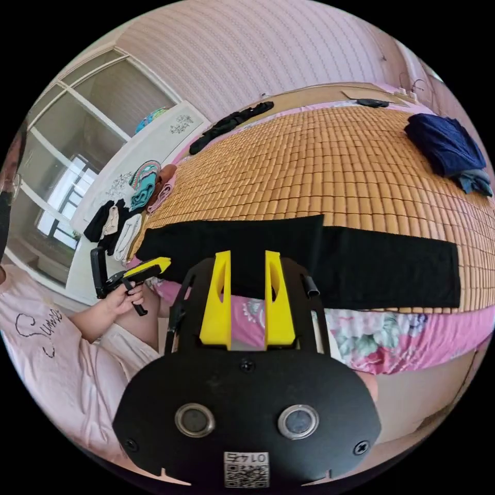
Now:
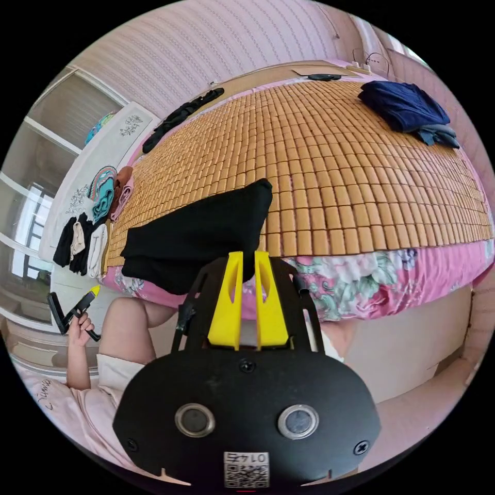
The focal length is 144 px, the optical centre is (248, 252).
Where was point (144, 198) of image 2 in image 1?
[181, 201]
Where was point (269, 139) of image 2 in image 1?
[308, 167]
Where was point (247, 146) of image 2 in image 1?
[286, 171]
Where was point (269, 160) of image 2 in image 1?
[304, 192]
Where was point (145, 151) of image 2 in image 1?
[191, 153]
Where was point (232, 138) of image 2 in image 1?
[273, 159]
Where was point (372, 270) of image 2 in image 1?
[375, 331]
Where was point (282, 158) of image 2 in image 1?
[317, 192]
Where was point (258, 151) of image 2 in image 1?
[294, 179]
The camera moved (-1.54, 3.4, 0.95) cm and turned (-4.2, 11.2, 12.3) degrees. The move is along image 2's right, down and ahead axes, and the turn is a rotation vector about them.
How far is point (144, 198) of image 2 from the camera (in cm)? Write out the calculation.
Same point in image 1: (181, 201)
Lens distortion: too large to triangulate
Depth ≈ 50.6 cm
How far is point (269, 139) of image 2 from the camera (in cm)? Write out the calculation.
Same point in image 1: (308, 167)
Lens distortion: too large to triangulate
Depth ≈ 30.3 cm
